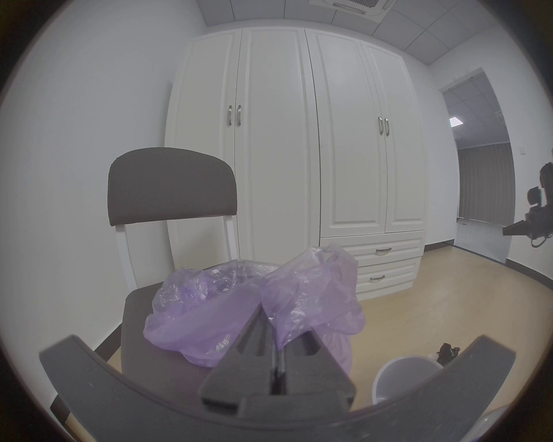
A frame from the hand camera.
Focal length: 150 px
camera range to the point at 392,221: 72.1 cm
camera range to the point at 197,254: 71.7 cm
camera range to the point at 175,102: 57.8 cm
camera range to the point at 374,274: 76.6 cm
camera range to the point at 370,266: 75.5 cm
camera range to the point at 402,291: 80.4 cm
